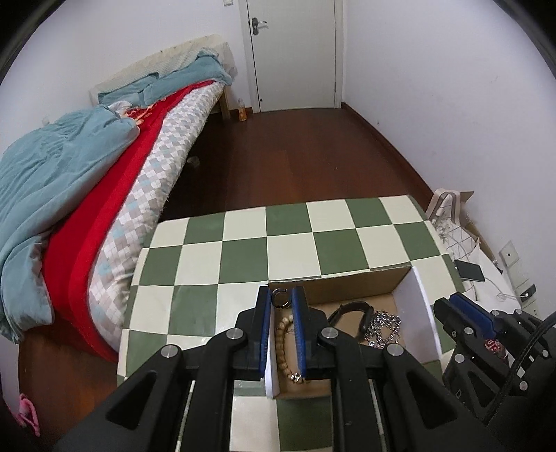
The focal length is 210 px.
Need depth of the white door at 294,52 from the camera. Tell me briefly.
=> 142.1 cm or so.
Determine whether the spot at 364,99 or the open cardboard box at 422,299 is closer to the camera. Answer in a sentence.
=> The open cardboard box at 422,299 is nearer.
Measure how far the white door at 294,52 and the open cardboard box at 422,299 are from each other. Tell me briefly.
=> About 214.7 cm, straight-line.
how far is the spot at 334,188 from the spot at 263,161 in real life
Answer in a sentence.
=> It's about 48.9 cm.
